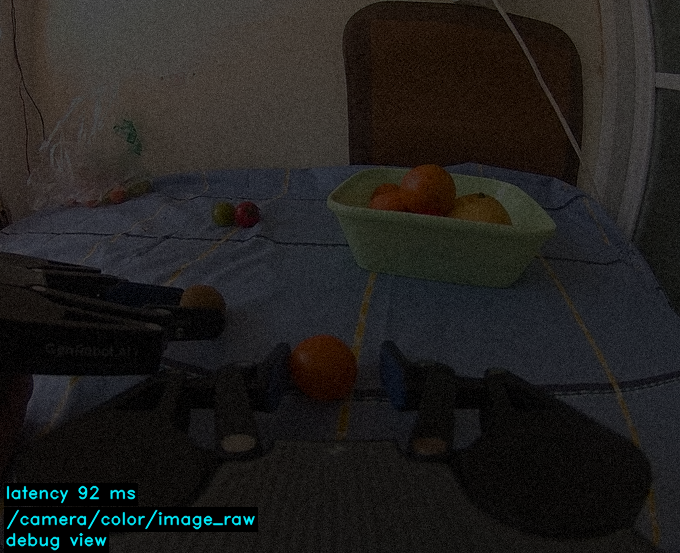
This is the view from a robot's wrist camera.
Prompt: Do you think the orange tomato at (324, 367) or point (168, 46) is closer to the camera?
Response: the orange tomato at (324, 367)

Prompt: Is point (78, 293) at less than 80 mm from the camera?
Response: no

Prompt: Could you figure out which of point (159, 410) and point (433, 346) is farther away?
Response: point (433, 346)

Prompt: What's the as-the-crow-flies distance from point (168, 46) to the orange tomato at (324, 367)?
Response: 634 mm

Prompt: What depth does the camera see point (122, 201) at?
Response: 497 mm

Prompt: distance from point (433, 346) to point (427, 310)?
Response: 34 mm

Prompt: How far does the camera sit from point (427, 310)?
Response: 203 mm

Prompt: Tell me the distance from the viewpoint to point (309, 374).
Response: 128 mm

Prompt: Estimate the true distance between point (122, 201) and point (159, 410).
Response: 592 mm

